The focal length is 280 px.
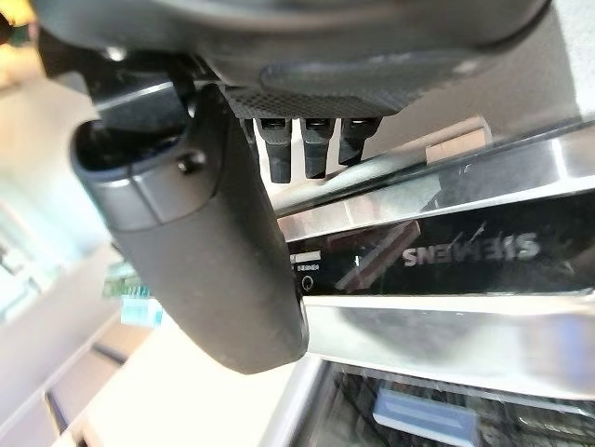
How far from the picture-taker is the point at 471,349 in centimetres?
13.1

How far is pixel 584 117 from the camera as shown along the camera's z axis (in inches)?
3.96

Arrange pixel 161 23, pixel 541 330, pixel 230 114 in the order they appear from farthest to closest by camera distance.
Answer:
1. pixel 541 330
2. pixel 230 114
3. pixel 161 23

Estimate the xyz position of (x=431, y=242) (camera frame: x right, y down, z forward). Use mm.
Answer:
(58, 4, 122)

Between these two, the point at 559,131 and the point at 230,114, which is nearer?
the point at 230,114

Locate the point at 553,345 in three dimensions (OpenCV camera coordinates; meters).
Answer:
(0.088, 0.038, 0.096)

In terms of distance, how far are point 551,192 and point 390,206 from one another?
0.06 metres

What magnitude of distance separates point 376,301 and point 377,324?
11mm

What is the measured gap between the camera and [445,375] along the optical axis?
0.449 feet

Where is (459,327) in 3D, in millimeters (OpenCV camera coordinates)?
(77, 45, 134)

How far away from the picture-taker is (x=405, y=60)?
0.05m

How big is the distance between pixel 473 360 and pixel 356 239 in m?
0.08

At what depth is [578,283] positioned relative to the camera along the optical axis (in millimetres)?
99

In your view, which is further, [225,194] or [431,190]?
[431,190]

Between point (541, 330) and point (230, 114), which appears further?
point (541, 330)

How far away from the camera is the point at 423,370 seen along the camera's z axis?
0.468 feet

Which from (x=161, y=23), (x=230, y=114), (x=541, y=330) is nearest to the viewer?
(x=161, y=23)

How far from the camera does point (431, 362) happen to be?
0.14 metres

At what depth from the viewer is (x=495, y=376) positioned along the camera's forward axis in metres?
0.11

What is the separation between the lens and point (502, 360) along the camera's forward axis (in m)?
0.11

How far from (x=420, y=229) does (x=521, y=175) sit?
0.04m
